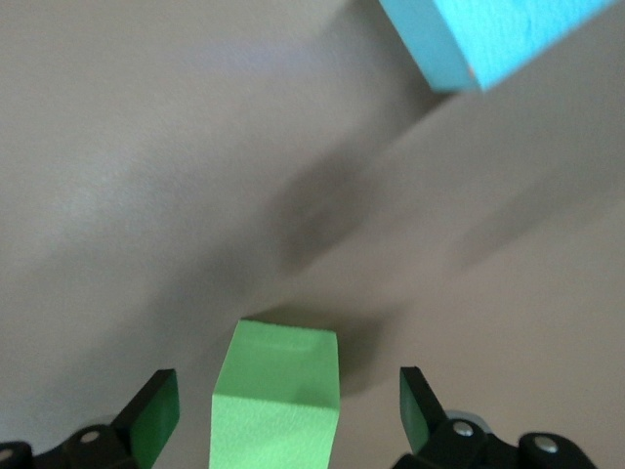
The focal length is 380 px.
**left/right distance from the fingertips to the light blue block located at (488, 33)
[centimetres] Tell me briefly.**
My estimate is 6.3 cm to the right.

**What is the vertical displacement of the light blue block located at (488, 33) from the gripper axis in the end effector's frame, in centimetres? Tell me briefly.**
12.6 cm up relative to the gripper axis.

